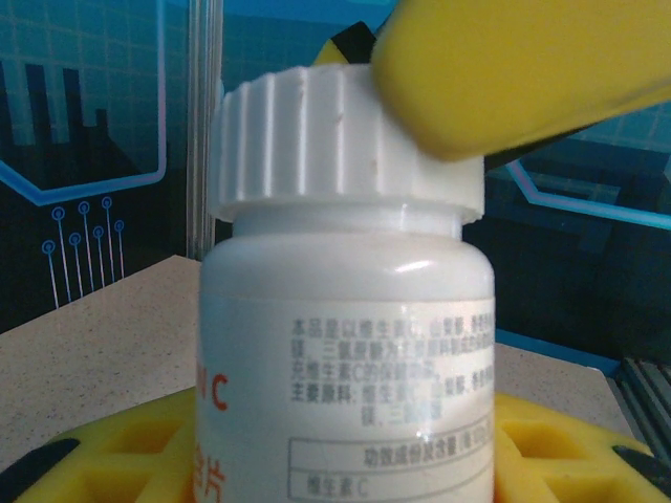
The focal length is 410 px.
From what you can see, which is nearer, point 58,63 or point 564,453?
point 564,453

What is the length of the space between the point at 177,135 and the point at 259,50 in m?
0.192

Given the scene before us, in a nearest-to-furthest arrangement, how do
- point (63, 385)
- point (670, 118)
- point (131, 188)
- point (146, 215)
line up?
point (63, 385)
point (670, 118)
point (131, 188)
point (146, 215)

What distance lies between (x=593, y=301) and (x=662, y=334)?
0.327ft

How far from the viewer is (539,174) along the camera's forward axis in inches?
22.33

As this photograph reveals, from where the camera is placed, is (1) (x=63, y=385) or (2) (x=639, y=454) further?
(1) (x=63, y=385)

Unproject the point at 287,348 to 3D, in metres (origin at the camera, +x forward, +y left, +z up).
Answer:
(0.046, 0.005, -0.011)

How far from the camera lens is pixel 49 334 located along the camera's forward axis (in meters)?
0.476

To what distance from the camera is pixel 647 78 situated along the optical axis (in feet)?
0.126

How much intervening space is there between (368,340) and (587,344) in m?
0.688

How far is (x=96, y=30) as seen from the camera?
1.622 feet

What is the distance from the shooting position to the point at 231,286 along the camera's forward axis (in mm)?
51

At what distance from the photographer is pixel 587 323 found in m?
0.599

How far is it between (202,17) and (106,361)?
52.0cm

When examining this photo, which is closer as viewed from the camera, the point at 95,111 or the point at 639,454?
the point at 639,454

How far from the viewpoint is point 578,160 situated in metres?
0.549

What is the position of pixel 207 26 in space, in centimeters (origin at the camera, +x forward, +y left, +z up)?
(63.4, 20.1, 35.2)

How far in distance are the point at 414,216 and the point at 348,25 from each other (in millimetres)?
630

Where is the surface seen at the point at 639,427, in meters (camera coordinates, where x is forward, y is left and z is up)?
(0.491, -0.369, -0.214)

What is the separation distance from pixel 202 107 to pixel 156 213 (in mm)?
191

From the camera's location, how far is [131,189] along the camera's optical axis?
607 mm

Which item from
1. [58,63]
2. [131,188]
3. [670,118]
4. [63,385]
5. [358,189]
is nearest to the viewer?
[358,189]

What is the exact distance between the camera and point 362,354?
0.046 metres
